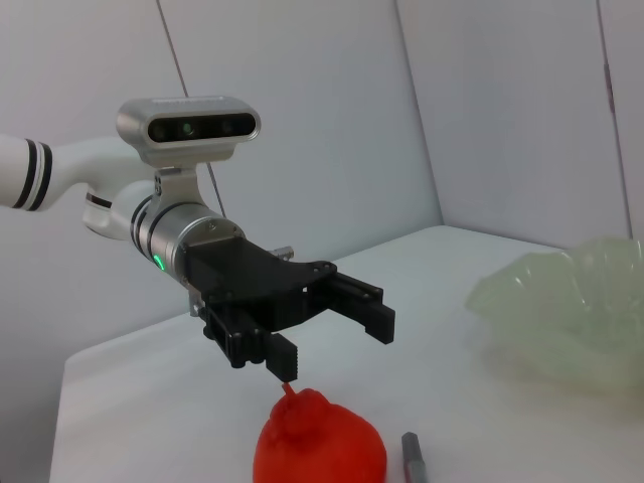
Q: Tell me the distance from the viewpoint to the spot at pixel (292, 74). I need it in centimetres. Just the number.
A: 88.5
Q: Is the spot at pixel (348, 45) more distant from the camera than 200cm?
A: Nope
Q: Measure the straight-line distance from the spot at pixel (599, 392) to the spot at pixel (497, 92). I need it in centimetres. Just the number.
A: 43.8
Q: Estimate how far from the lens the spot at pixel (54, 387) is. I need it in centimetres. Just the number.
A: 84.6
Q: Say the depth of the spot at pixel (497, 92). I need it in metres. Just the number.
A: 0.760
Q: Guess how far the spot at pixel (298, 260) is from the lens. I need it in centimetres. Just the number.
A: 94.1
